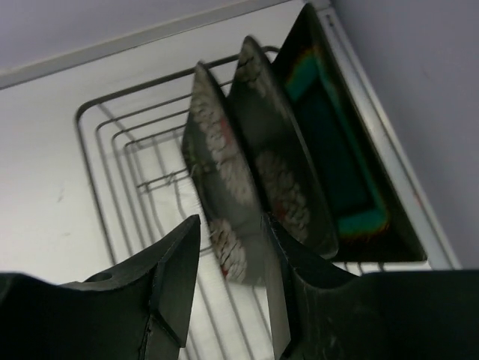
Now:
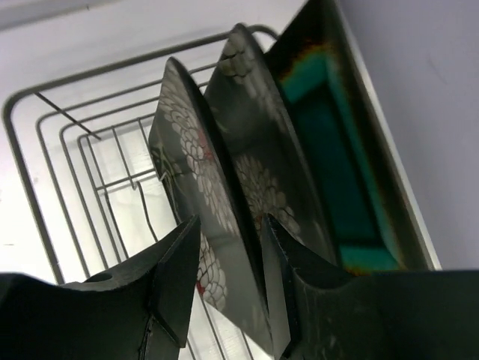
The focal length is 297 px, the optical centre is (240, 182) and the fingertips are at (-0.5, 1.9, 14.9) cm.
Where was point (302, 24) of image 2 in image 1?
[296, 34]
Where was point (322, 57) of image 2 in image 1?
[313, 58]
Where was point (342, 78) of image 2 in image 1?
[330, 75]
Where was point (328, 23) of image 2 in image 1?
[313, 29]
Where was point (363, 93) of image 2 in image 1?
[346, 87]
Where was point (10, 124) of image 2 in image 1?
[79, 129]
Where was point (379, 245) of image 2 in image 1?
[372, 207]
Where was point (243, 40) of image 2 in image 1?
[252, 49]
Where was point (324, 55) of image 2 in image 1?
[314, 56]
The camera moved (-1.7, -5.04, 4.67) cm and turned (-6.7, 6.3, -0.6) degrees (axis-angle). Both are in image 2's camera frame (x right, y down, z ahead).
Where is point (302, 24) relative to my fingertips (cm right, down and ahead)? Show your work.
Same point in image 1: (296, 34)
Lens distortion: small
Without the rotation = (296, 34) rotated by (6.7, -6.3, 0.6) degrees = (267, -9)
Parallax in x = 267 - 302 = -35 px
Pixels from centre = 267 - 240 = 27 px
Depth = (focal length · move right - pixels from centre · move ahead) / parallax = (297 · (-1.7) - 27 · 4.67) / (-35) = (-504.9 - 126.09) / (-35) = -630.99 / (-35) = 18.0 cm
Right of the camera = (x - centre x) · depth / focal length = (302 - 240) · 18.0 / 297 = 3.8 cm
Down from the camera = (y - centre y) · depth / focal length = (24 - 182) · 18.0 / 297 = -9.6 cm
Offset = (right, down, depth) - fingertips = (3.8, -9.6, 18.0) - (-0.5, 1.9, 14.9) = (4.3, -11.5, 3.1) cm
Between the fingers? no
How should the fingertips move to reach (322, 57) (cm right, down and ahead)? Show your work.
Same point in image 1: (313, 58)
Lens distortion: small
Without the rotation = (313, 58) rotated by (6.7, -6.3, 0.6) degrees = (284, 19)
Parallax in x = 284 - 322 = -38 px
Pixels from centre = 284 - 240 = 44 px
Depth = (focal length · move right - pixels from centre · move ahead) / parallax = (297 · (-1.7) - 44 · 4.67) / (-38) = (-504.9 - 205.48) / (-38) = -710.38 / (-38) = 18.7 cm
Right of the camera = (x - centre x) · depth / focal length = (322 - 240) · 18.7 / 297 = 5.2 cm
Down from the camera = (y - centre y) · depth / focal length = (57 - 182) · 18.7 / 297 = -7.9 cm
Offset = (right, down, depth) - fingertips = (5.2, -7.9, 18.7) - (-0.5, 1.9, 14.9) = (5.7, -9.8, 3.8) cm
Between the fingers? no
